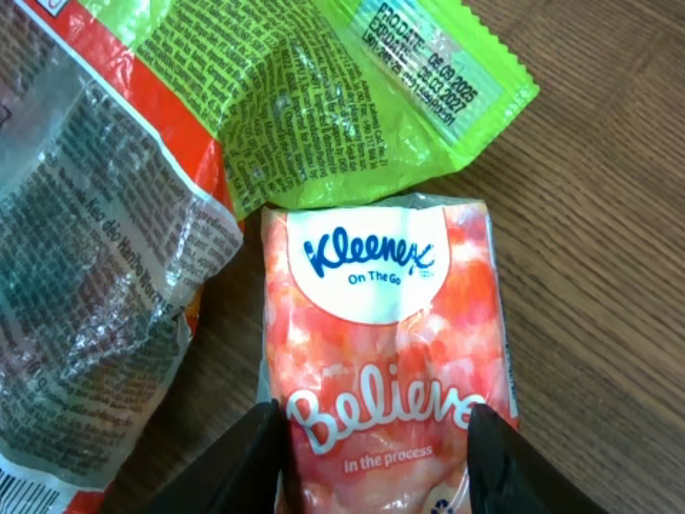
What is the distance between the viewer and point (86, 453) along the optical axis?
0.099 m

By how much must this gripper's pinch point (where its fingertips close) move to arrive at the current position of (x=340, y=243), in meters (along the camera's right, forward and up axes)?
(-0.007, 0.002, 0.037)

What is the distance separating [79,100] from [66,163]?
0.014 metres

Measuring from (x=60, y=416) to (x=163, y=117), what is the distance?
0.063 metres

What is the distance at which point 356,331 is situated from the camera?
9.1 centimetres

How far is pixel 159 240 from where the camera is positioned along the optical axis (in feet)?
0.303

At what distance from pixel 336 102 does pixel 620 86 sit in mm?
98

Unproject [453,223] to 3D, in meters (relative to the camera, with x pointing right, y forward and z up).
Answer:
(0.024, 0.100, 0.007)

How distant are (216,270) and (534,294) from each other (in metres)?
0.083

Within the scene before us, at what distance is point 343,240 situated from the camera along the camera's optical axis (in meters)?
0.097

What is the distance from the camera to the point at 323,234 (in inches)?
3.82

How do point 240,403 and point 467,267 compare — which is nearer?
point 467,267

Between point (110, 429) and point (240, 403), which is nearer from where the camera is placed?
point (110, 429)

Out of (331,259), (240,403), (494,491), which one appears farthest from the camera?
(240,403)

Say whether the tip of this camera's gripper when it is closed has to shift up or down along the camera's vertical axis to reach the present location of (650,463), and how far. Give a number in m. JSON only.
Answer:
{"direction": "down", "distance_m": 0.018}

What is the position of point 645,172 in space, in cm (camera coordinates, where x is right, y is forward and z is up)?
(8.9, 13.0, 2.5)

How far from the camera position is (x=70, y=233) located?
0.100m

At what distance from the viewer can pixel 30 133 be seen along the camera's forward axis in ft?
0.352

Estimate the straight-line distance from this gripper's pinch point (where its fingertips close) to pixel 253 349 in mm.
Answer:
42

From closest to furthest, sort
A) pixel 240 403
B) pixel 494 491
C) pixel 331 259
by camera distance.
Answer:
pixel 494 491
pixel 331 259
pixel 240 403

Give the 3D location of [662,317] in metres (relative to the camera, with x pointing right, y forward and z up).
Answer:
(0.088, 0.120, -0.017)

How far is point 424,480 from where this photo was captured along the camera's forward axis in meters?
0.087

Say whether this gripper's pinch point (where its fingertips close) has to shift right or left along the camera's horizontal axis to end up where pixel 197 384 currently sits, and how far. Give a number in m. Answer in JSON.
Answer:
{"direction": "left", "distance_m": 0.043}

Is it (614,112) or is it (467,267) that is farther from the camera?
(614,112)

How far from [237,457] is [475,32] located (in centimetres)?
10.0

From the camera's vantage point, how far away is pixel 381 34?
0.109 m

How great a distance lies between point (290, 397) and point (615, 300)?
9.2 cm
